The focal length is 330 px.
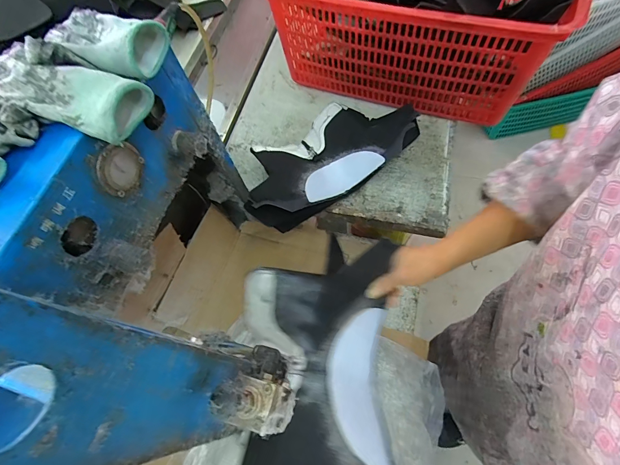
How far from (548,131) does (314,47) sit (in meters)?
1.389

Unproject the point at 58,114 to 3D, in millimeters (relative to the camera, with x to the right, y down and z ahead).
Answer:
(-232, -109, 304)

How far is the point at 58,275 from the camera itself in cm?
31.0

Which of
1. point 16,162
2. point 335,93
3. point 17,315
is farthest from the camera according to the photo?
point 335,93

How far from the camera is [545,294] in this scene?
0.305m

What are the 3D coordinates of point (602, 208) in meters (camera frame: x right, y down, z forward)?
(0.214, -0.018, 0.241)

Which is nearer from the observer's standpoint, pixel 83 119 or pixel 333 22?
pixel 83 119

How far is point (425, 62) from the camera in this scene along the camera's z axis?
62.5 cm

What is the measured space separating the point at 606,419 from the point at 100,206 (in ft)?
1.476

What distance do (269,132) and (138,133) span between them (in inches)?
16.90

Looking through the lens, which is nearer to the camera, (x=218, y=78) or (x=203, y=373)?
(x=203, y=373)

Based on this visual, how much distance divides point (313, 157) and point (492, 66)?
36.2 cm

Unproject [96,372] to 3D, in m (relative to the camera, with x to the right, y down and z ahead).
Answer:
(-0.081, 0.053, 0.125)

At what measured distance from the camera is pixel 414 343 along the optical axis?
61.7 cm

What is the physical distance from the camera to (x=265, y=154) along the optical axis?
666mm

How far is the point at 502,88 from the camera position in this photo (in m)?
0.622

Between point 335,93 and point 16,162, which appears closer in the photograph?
point 16,162

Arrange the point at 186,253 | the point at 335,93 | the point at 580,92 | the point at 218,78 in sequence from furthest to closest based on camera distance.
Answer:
the point at 580,92 > the point at 218,78 > the point at 335,93 > the point at 186,253

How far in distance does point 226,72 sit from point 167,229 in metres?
0.592

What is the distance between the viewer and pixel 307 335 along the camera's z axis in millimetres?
423

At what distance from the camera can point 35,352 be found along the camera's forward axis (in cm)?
10.1

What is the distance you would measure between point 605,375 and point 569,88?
60.33 inches

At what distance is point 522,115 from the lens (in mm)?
1410
